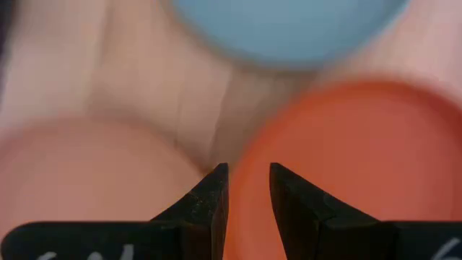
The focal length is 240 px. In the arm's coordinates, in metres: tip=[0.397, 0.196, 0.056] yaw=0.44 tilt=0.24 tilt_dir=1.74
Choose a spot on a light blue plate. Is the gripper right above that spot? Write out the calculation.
Light blue plate: at (289, 29)
Going straight down, the gripper lands at: (239, 145)
Offset right in the picture ≈ 0.033 m
Offset up in the picture ≈ 0.081 m
Picture right, in the arm's axes = (cos(yaw), sin(yaw)) = (cos(0.44), sin(0.44)) = (0.905, 0.426)
Picture up, in the arm's axes = (-sin(yaw), cos(yaw)) = (-0.426, 0.905)
Move = offset right * picture right + offset up * picture up = 0.033 * (0.905, 0.426) + 0.081 * (-0.426, 0.905) = (-0.005, 0.087) m
Goal = tip + move = (0.397, 0.196) + (-0.005, 0.087) = (0.392, 0.283) m
Distance to move = sqrt((-0.005)^2 + 0.087^2) = 0.087 m
Lined up (within 0.02 m)? 0.087 >= 0.02, so no
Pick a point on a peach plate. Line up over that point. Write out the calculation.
Peach plate: at (86, 173)
Going straight down, the gripper lands at: (239, 145)
Offset right in the picture ≈ -0.106 m
Offset up in the picture ≈ -0.016 m
Picture right, in the arm's axes = (cos(yaw), sin(yaw)) = (cos(0.44), sin(0.44)) = (0.905, 0.426)
Picture up, in the arm's axes = (-sin(yaw), cos(yaw)) = (-0.426, 0.905)
Move = offset right * picture right + offset up * picture up = -0.106 * (0.905, 0.426) + (-0.016) * (-0.426, 0.905) = (-0.089, -0.060) m
Goal = tip + move = (0.397, 0.196) + (-0.089, -0.060) = (0.308, 0.136) m
Distance to move = sqrt((-0.089)^2 + (-0.060)^2) = 0.107 m
Already lined up (within 0.02 m)? 0.107 >= 0.02, so no
